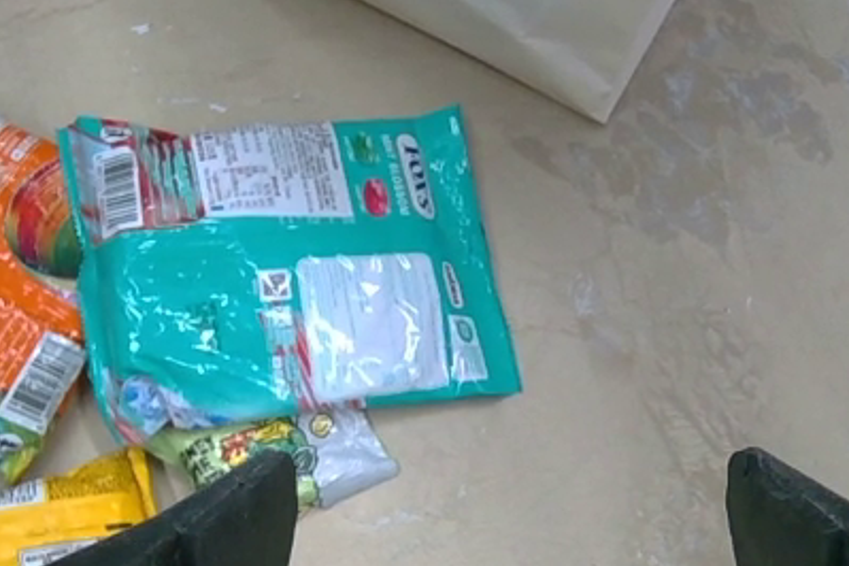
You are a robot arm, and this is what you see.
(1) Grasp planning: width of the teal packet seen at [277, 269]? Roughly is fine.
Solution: 0.17m.
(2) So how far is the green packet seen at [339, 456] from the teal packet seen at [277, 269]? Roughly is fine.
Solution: 0.08m.
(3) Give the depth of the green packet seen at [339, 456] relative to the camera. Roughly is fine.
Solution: 0.34m.
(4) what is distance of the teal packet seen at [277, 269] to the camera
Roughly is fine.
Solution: 0.33m.
